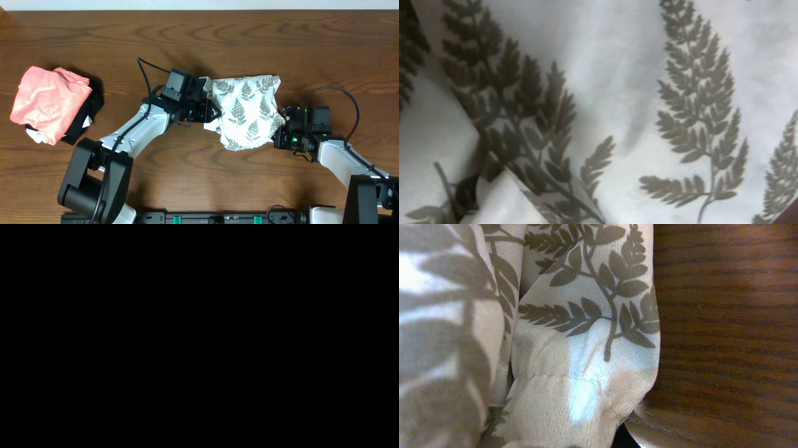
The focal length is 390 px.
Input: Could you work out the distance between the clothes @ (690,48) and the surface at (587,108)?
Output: Straight line: 0.046 meters.
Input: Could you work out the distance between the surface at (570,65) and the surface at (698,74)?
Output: Straight line: 0.052 meters.
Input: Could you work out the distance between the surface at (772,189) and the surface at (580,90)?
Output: Straight line: 0.112 meters.
